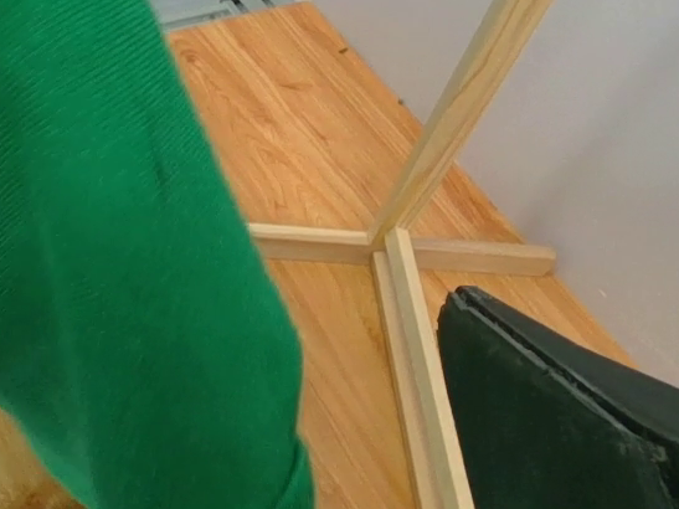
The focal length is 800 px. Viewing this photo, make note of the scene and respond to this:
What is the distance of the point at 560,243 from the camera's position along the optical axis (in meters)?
0.630

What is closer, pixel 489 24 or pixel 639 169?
pixel 489 24

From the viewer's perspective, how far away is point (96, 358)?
10.4 cm

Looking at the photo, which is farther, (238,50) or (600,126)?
(238,50)

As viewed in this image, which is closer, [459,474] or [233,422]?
[233,422]

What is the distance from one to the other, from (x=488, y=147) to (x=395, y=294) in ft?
0.553

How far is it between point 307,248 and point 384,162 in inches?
5.13

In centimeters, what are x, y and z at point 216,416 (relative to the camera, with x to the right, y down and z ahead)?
(-1.7, 2.2, 11.0)

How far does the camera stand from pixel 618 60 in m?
0.539

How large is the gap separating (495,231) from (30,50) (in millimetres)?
582

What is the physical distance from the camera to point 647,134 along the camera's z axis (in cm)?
54.3

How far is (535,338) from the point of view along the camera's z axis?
4.69 inches

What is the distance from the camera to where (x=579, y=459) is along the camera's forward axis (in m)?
0.097

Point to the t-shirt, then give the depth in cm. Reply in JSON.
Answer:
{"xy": [70, 199], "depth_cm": 9.7}

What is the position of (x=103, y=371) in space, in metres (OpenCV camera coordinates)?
(-0.032, 0.016, 0.105)

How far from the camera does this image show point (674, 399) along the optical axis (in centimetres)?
10.0

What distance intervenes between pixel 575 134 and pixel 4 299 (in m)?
0.529

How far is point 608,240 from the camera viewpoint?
23.44 inches
